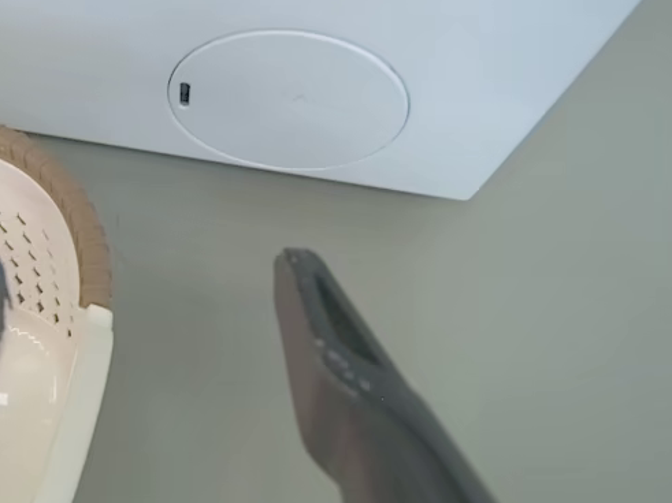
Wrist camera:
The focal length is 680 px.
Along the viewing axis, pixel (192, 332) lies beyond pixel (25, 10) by 0.10 m.
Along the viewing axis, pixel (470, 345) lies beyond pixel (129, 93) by 0.09 m.
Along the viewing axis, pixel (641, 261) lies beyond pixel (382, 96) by 0.14 m.
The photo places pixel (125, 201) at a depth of 0.38 m.
